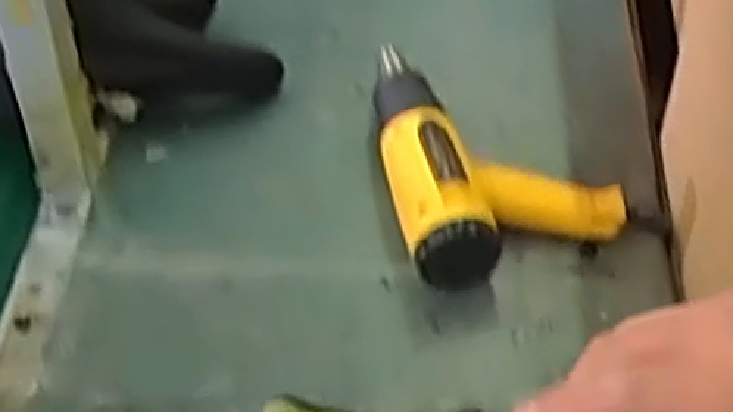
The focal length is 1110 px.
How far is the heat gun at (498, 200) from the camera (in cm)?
99.6
